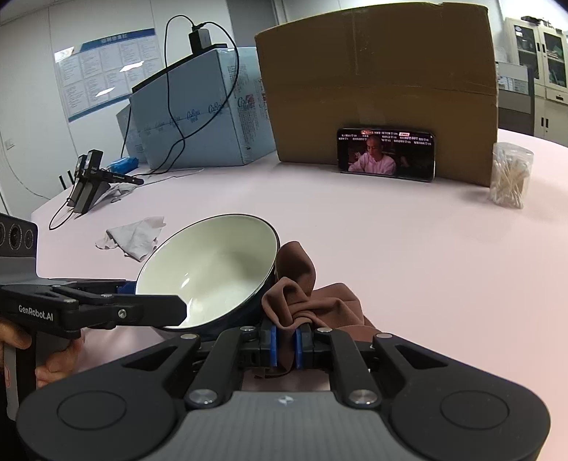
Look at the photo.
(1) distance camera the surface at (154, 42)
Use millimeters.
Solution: 2322 millimeters
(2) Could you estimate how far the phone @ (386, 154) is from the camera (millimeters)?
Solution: 396 millimeters
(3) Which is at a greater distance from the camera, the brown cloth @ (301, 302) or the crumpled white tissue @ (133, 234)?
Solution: The crumpled white tissue
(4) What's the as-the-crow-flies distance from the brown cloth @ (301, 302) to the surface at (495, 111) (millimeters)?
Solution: 376 millimeters
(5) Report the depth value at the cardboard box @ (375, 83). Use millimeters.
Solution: 366 millimeters
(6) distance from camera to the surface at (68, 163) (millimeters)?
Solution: 1942 millimeters
